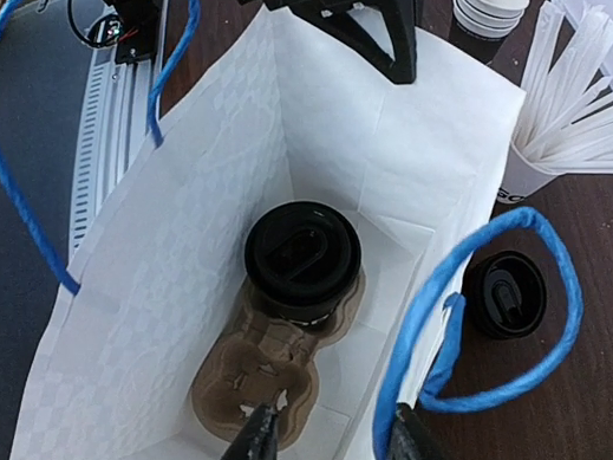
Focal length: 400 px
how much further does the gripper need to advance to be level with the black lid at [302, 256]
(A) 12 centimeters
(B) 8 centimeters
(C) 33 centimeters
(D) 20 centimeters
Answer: (D) 20 centimeters
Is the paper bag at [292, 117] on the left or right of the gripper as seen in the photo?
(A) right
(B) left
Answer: (B) left
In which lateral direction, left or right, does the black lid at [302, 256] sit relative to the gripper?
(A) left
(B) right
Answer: (A) left
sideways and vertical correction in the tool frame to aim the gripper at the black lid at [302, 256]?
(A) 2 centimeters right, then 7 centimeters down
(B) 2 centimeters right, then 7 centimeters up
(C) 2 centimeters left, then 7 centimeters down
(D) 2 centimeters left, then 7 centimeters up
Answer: (C) 2 centimeters left, then 7 centimeters down
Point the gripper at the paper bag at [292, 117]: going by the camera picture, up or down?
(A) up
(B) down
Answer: (A) up
